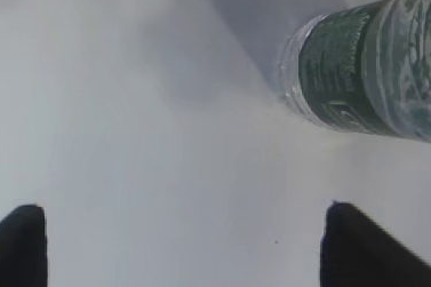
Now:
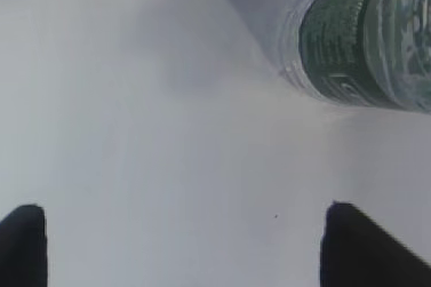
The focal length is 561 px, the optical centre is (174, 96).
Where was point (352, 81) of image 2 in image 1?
[351, 109]
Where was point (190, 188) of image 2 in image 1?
[189, 211]
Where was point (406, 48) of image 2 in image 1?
[404, 79]
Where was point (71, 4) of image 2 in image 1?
[74, 28]
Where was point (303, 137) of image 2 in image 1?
[302, 162]
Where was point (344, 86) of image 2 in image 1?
[343, 113]
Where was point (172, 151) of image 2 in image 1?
[171, 175]
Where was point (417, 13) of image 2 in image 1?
[414, 44]
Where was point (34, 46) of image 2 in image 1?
[37, 69]
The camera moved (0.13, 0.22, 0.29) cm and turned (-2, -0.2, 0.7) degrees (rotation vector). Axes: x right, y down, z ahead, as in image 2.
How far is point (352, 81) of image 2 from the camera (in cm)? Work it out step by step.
In image 1: (351, 109)
Lens distortion: small
With the camera's turn undone = (351, 109) rotated by (2, 0.2, -0.7) degrees = (353, 87)
Parallax in y = 87 - 81 = 6 px, too small to triangulate
Estimated depth ≈ 21.8 cm
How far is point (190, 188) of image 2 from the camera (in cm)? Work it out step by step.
In image 1: (189, 211)
Lens distortion: small
With the camera's turn undone = (189, 211) rotated by (2, 0.2, -0.7) degrees = (192, 191)
Parallax in y = 191 - 188 = 3 px, too small to triangulate
Estimated depth ≈ 27.0 cm
